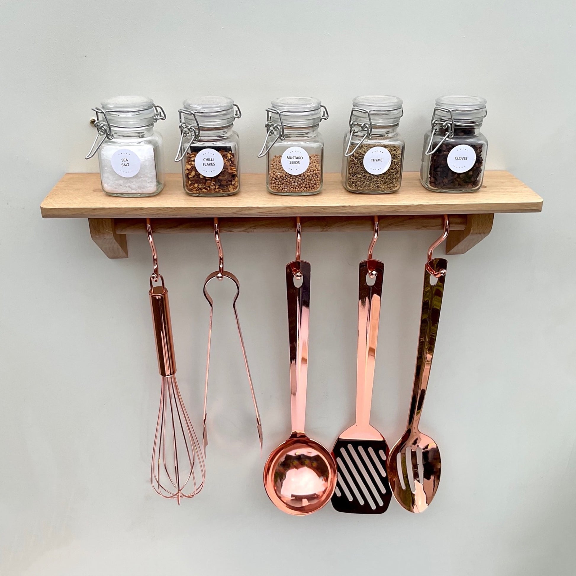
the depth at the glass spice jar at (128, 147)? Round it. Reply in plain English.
It's 72cm away.
